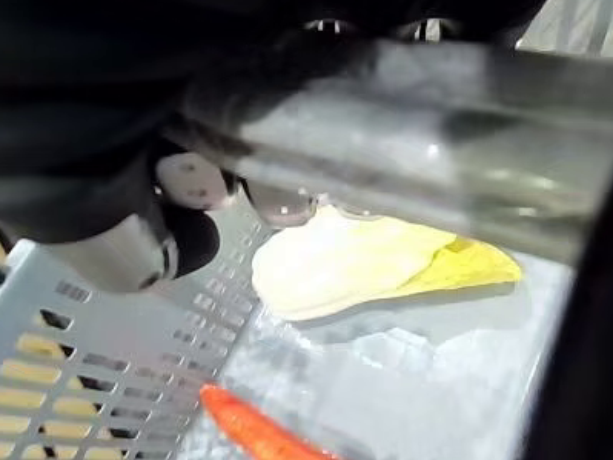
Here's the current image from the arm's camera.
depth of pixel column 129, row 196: 8 cm
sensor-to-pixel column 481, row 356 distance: 29 cm
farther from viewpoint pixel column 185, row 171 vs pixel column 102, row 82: Pixel column 185, row 171
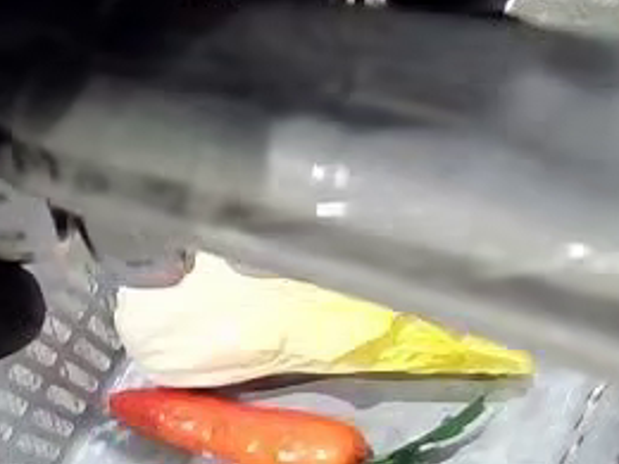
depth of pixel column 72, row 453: 36 cm
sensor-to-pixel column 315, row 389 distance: 35 cm
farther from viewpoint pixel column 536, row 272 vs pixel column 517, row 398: Pixel column 517, row 398
